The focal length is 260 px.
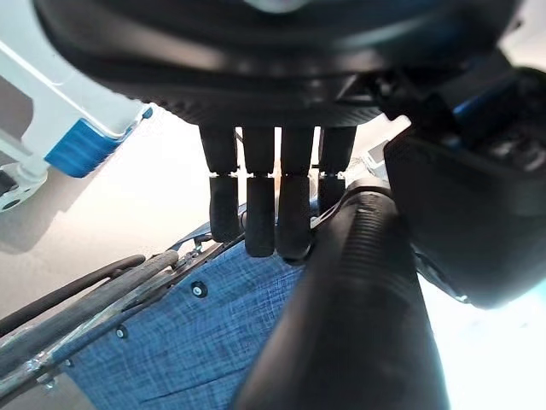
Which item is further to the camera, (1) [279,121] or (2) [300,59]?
(1) [279,121]

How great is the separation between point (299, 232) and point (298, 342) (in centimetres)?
6.7

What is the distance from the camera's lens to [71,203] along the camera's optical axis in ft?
2.247

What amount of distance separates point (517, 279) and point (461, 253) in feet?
0.039

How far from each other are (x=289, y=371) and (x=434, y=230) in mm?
53

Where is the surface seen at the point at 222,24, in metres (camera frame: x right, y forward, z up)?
(-0.011, 0.046, 0.034)

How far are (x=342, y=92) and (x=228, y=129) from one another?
6.0cm

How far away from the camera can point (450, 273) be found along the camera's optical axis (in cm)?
7.1

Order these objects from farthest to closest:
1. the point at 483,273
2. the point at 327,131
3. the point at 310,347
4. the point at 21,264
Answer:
the point at 21,264 > the point at 327,131 > the point at 483,273 > the point at 310,347

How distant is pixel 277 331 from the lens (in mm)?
46

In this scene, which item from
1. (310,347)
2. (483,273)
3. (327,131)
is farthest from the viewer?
(327,131)

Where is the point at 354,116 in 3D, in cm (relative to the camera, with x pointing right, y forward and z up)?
(2.1, 7.9, 3.0)

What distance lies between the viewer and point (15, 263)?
564 mm

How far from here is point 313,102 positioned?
0.215 ft

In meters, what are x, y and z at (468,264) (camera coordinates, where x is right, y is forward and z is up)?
(0.046, 0.065, -0.013)

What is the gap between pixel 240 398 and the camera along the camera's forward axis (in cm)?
3.7

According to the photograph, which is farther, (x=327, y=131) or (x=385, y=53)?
(x=327, y=131)

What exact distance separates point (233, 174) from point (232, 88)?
68mm

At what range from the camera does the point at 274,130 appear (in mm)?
108

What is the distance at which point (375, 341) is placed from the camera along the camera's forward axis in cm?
4.0

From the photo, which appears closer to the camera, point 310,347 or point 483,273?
point 310,347

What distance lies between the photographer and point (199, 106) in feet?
0.229

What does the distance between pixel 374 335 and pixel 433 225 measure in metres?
0.040
